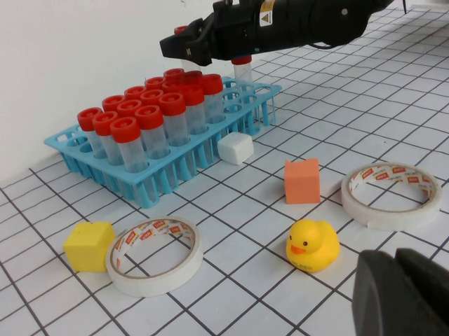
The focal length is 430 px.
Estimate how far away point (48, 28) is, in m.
0.598
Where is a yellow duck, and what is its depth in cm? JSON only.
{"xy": [313, 244], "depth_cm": 37.6}
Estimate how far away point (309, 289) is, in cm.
37.5
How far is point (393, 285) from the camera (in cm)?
9.2
